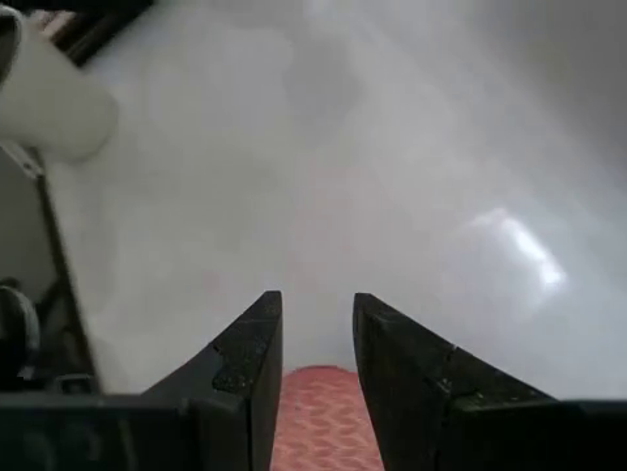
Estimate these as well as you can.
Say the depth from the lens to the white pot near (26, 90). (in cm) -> 42.2 cm
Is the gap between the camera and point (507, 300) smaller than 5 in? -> no
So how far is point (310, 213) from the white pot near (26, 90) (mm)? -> 329 mm
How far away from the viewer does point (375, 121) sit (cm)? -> 41.7 cm
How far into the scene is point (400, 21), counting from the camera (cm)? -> 44.1 cm
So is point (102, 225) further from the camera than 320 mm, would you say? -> yes
